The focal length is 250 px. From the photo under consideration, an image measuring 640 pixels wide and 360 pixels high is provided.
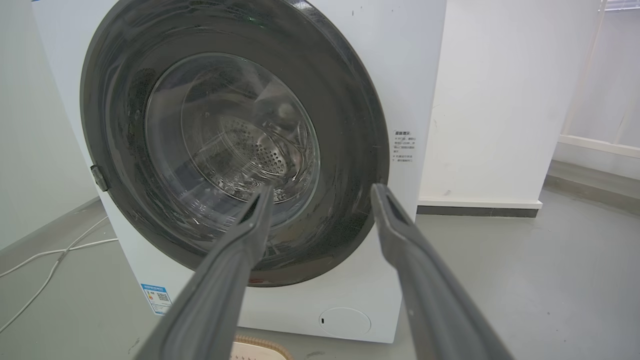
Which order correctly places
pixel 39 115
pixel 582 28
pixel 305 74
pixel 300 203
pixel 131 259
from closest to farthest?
1. pixel 305 74
2. pixel 300 203
3. pixel 131 259
4. pixel 582 28
5. pixel 39 115

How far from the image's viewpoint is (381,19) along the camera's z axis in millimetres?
298

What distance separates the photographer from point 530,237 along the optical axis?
34.64 inches

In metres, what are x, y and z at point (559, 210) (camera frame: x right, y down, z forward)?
(1.030, 0.141, 1.018)

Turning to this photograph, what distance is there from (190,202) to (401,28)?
0.45 meters

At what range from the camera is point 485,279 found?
729 millimetres

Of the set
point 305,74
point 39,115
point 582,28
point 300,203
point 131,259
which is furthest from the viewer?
point 39,115

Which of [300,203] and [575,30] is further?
[575,30]

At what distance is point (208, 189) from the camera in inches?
19.16

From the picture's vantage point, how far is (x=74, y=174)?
108.1 cm

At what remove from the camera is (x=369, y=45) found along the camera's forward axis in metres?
0.31

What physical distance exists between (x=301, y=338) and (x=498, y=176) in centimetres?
90.3

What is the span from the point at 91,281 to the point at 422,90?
110.5 cm

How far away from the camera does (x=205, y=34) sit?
1.027 feet

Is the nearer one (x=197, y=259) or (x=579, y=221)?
(x=197, y=259)

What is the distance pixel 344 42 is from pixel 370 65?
66 mm

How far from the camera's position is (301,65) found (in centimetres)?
30.2

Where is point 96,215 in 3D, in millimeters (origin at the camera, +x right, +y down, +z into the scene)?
(-1071, 184, 1173)

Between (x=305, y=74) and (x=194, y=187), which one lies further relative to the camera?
(x=194, y=187)

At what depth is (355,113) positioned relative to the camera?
305mm

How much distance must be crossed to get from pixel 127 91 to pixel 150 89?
1.32 inches

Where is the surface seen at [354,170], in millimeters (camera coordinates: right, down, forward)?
(51, -10, 341)

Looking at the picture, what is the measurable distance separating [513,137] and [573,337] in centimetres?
62.5
